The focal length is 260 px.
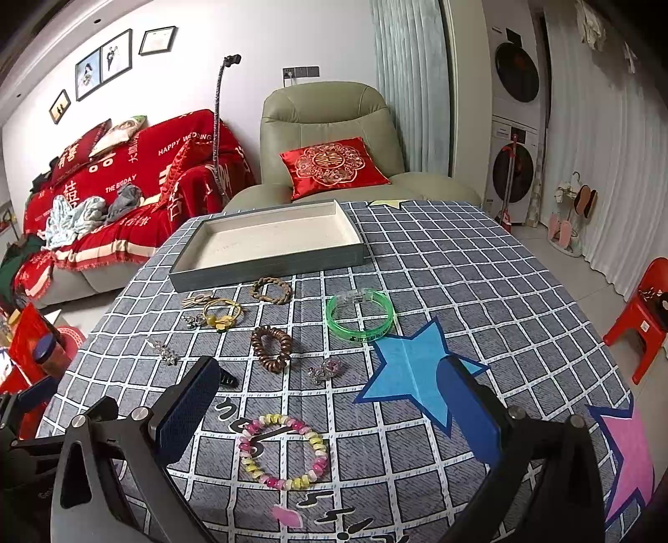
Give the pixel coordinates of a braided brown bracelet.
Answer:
(272, 290)

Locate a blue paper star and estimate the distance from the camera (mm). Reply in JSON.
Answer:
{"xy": [411, 371], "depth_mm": 221}

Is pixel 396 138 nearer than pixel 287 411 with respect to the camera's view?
No

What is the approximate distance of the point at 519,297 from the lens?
284 mm

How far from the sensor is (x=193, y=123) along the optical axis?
1247mm

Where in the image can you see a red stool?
(638,317)

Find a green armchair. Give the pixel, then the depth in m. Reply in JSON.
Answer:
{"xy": [329, 138], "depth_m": 1.194}

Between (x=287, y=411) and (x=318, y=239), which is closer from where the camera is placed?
(x=287, y=411)

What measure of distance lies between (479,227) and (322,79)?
167.9 cm

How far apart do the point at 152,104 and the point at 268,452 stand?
2258 millimetres

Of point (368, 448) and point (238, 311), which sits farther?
point (238, 311)

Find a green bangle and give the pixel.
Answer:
[360,315]

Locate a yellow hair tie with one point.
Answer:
(221, 313)

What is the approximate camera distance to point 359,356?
0.792 ft

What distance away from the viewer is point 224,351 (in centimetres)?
25.5

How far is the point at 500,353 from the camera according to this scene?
21.9cm

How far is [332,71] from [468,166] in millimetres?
1176

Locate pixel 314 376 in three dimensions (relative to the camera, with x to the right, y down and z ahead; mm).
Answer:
(-12, 83, 226)

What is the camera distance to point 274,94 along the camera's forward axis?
1.15m

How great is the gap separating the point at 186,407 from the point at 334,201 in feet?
1.62

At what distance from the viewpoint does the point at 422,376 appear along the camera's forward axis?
216 mm

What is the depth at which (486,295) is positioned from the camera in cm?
29.4

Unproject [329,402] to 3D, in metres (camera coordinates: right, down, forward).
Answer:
(0.002, 0.100, 0.204)
